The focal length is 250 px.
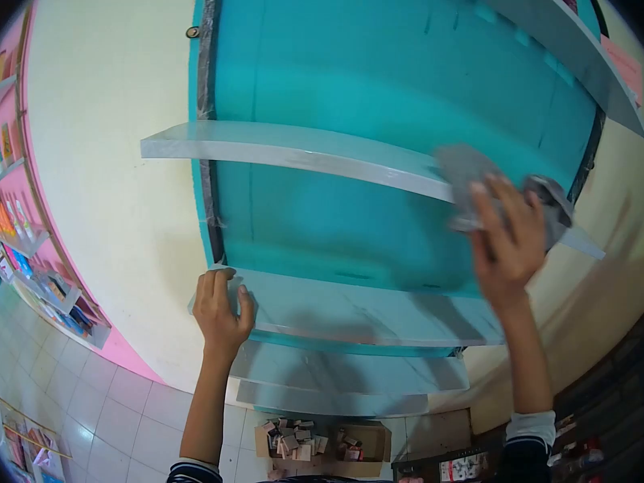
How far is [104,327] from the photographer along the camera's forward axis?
643 millimetres

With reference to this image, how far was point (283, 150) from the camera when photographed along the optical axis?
0.560ft

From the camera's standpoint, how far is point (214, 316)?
26.6cm

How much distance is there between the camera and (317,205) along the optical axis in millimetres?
342

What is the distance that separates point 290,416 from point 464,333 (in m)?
1.011

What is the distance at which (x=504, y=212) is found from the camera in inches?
6.45

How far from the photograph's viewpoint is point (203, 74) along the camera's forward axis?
21.0 cm

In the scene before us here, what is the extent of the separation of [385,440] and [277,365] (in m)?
1.026

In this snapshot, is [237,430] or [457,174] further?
[237,430]

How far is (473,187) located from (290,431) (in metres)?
1.143

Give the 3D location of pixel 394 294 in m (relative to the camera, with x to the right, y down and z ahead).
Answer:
(0.120, 0.088, 0.395)

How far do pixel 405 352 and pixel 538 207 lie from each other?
500mm

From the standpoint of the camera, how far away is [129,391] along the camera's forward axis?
0.934 metres

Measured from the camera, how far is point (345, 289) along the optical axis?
391 millimetres

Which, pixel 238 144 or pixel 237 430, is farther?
pixel 237 430

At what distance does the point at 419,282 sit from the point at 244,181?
33.7 cm

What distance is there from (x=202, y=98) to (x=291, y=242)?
24.6 centimetres

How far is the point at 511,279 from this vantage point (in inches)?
6.55

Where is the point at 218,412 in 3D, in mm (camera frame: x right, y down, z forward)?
(-147, 242, 267)

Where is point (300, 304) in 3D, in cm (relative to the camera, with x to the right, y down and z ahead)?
(-3.0, 9.0, 34.6)
